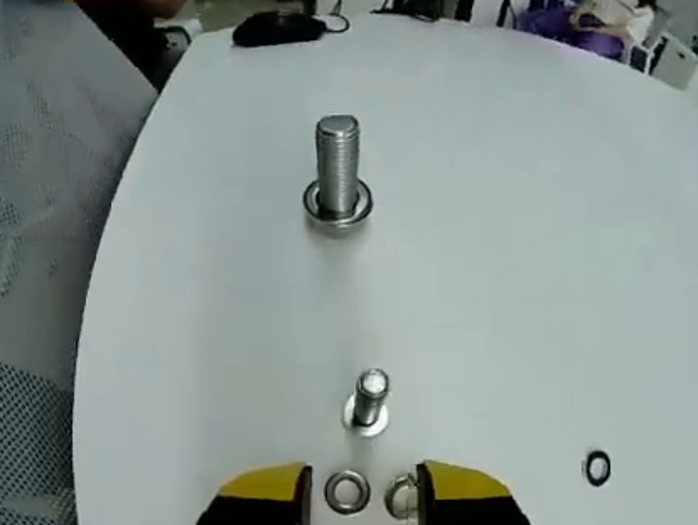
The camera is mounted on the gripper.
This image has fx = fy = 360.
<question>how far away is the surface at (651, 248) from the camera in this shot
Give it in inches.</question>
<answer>8.1in</answer>
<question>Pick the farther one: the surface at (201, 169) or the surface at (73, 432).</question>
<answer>the surface at (201, 169)</answer>
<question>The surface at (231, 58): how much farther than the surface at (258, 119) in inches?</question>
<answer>3.3in</answer>
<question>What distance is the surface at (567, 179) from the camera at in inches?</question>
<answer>9.4in</answer>
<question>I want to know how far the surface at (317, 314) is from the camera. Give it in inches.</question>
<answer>6.8in</answer>
